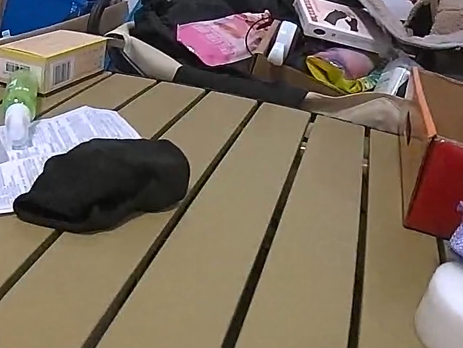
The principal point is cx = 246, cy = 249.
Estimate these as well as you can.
Question: If the camera's axes are x right, y forward, z up, what are the coordinates of the green tube relative to the camera, in centimetres?
Answer: -19.4, 38.5, 12.4

